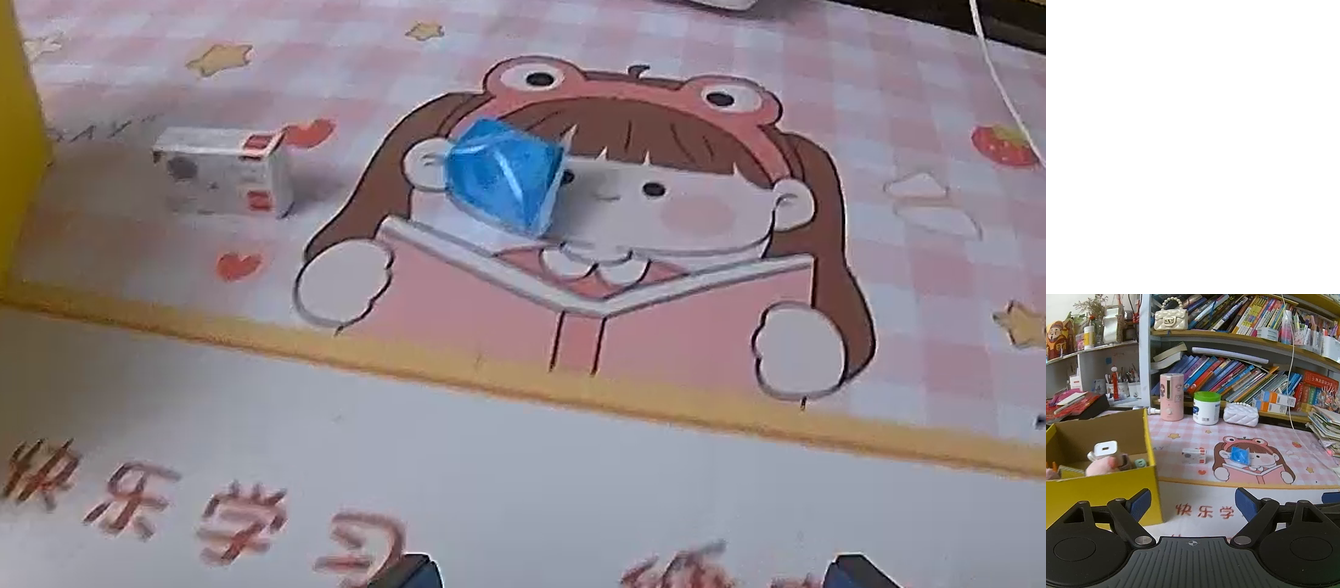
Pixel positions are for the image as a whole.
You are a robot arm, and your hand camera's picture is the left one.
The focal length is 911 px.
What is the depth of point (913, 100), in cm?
44.3
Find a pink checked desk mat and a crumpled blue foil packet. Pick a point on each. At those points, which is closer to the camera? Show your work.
Pink checked desk mat: pixel (903, 121), depth: about 42.7 cm
Crumpled blue foil packet: pixel (502, 172), depth: about 33.1 cm
Compare the depths: 33.1 < 42.7
Closer to the camera: crumpled blue foil packet
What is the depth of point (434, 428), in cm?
26.9
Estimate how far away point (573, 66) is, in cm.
43.2
